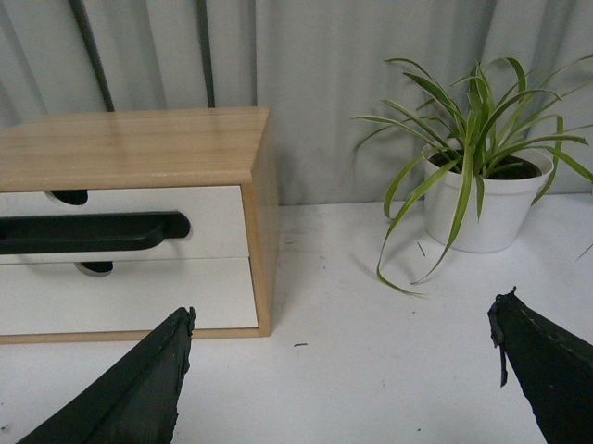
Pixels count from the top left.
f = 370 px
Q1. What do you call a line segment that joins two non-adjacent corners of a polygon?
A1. It is called a diagonal.

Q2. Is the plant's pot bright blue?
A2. No, the pot is white.

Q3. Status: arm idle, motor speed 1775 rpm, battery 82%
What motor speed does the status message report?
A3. 1775 rpm

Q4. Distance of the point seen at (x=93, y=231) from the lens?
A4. Roughly 32.8 centimeters

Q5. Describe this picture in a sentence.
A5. A wooden cabinet with white drawer fronts and a leafy potted plant sit on a white surface in front of a grey curtain, with dark gripper fingers at the lower edges.

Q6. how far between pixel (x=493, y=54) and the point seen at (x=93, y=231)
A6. Roughly 59.0 centimeters

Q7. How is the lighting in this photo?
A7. Soft and fairly even

